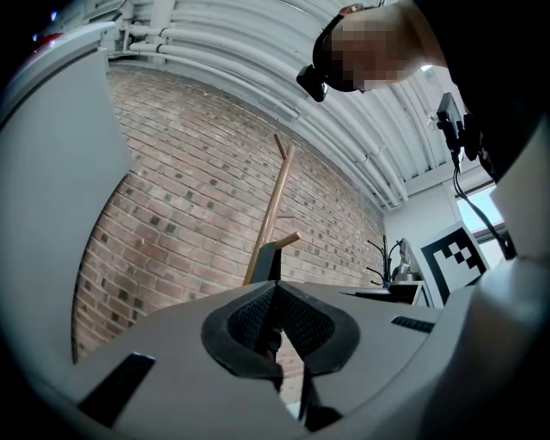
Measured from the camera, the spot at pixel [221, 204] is 591 mm away.
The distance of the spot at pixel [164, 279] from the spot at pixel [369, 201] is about 2159 mm.
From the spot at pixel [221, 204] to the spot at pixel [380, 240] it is 1904 mm.
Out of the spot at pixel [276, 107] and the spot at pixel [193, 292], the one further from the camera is the spot at pixel [276, 107].
